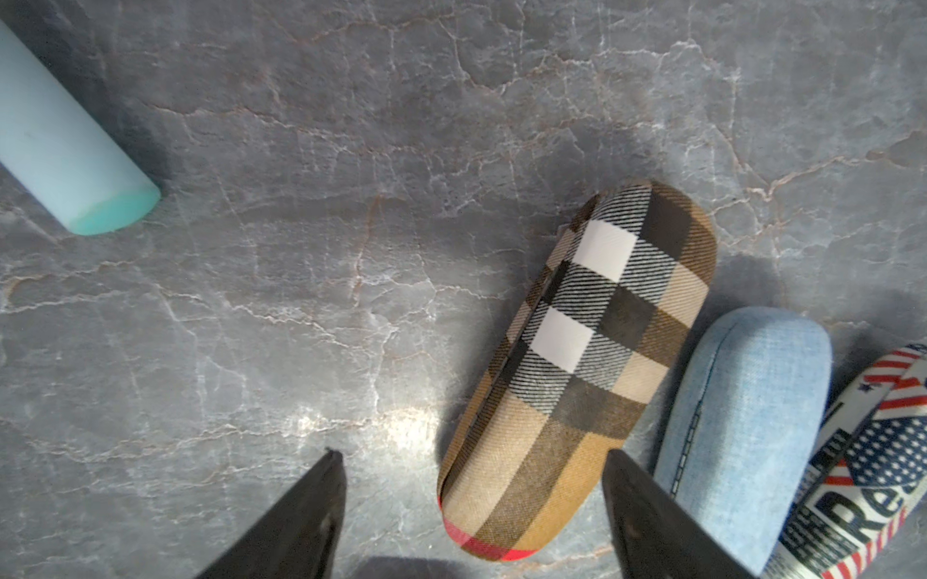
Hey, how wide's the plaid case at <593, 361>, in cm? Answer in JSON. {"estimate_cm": 6.1}
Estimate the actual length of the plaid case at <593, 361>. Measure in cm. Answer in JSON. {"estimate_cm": 15.5}
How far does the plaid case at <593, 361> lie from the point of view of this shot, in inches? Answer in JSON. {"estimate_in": 4.5}
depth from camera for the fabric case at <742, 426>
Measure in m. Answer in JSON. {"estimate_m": 0.135}
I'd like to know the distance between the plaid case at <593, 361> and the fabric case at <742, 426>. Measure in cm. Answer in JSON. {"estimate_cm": 7.9}
